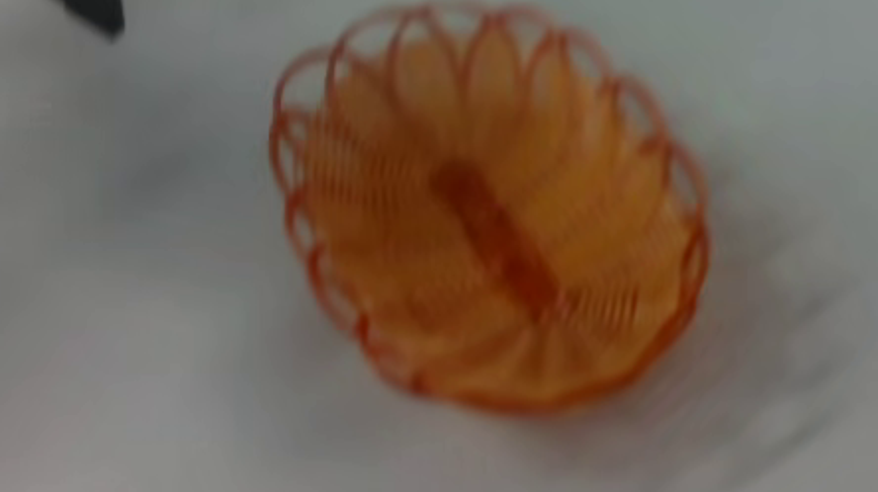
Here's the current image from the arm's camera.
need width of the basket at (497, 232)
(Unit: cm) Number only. 13.8
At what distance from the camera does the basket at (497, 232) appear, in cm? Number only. 41.7
